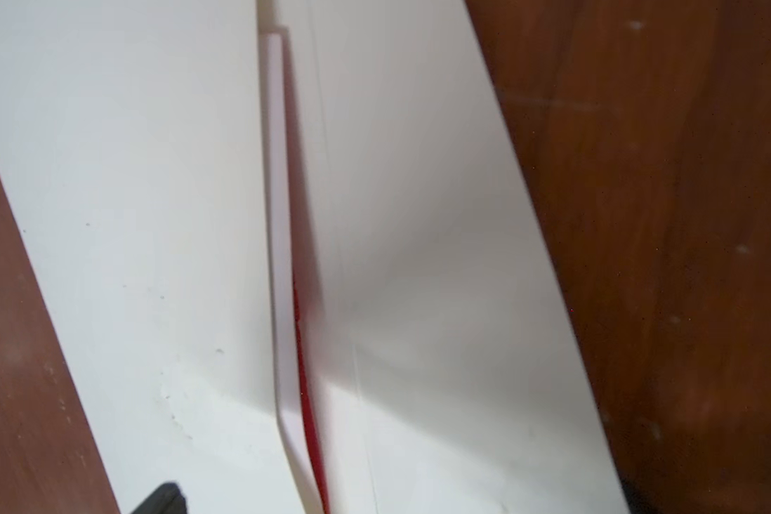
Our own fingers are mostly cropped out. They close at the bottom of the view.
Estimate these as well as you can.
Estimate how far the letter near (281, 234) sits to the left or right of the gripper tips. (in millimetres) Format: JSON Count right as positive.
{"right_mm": -22}
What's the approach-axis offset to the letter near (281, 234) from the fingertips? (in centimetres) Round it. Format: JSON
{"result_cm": 3}
